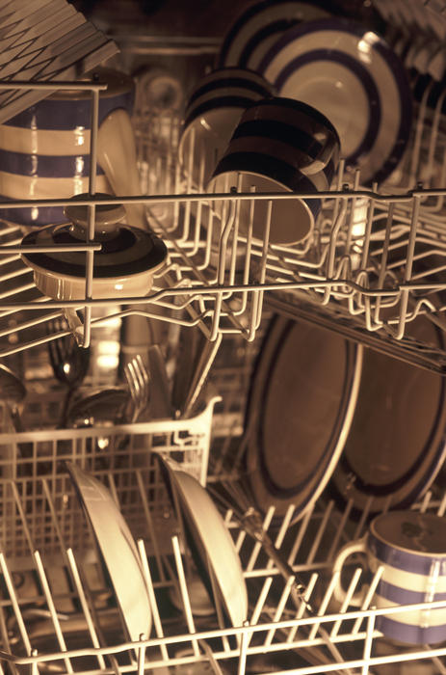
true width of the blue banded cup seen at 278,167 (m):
0.09
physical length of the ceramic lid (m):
0.11
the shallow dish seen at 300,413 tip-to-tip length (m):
0.20
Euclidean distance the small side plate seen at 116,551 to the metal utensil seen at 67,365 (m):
0.31
